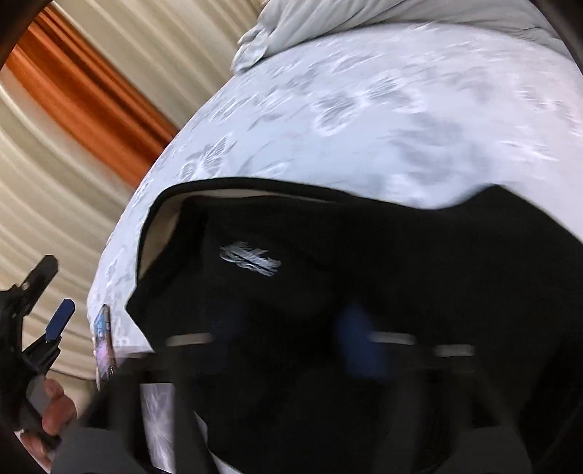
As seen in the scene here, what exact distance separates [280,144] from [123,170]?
114.1cm

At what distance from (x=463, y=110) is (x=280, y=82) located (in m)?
0.315

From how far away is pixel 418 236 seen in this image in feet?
0.425

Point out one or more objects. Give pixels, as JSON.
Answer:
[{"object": "pants", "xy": [364, 292]}, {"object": "small silver logo", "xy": [251, 260]}]

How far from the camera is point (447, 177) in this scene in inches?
4.89

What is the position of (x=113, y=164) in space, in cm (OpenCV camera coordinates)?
(-92.8, -37.8, 85.6)

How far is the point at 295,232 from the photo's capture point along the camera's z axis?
0.515 feet

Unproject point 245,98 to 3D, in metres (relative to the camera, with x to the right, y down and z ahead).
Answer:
(-0.088, -0.268, 0.370)

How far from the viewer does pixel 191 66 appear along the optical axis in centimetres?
101.4

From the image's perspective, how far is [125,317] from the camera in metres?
0.235

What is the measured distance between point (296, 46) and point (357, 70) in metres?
0.386

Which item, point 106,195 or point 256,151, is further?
point 106,195

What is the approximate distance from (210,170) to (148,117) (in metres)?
1.065

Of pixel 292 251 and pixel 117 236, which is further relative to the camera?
pixel 117 236

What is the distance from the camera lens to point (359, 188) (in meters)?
0.155

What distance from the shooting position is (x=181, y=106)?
3.560ft

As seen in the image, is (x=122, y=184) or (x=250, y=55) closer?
(x=250, y=55)

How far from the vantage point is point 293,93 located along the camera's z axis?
0.283m
